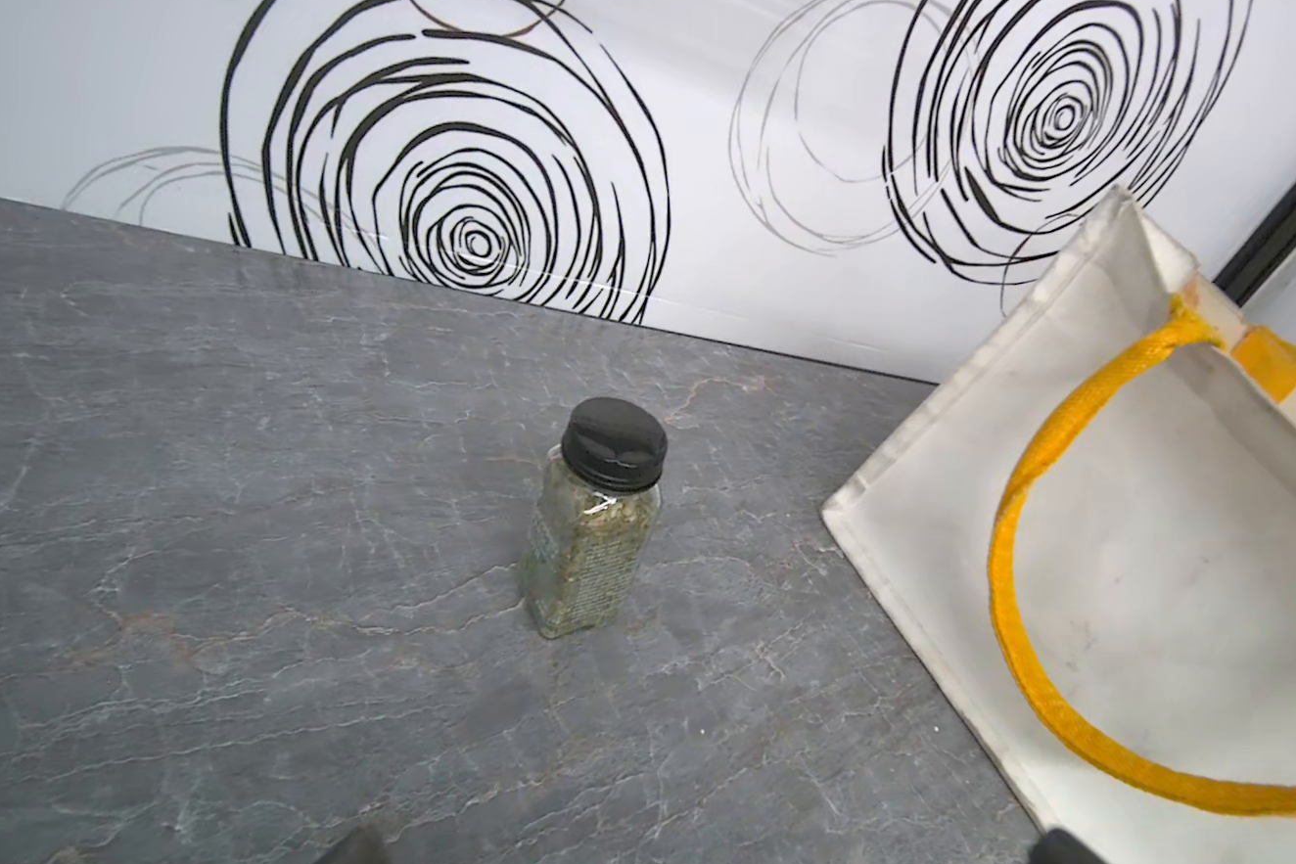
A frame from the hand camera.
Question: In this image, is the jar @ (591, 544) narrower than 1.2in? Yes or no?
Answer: no

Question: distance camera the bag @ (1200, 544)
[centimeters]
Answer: 31

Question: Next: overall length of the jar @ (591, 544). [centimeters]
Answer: 11

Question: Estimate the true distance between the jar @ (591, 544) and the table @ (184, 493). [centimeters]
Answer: 19

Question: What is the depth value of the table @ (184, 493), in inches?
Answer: 12

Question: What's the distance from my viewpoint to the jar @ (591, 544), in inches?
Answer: 11

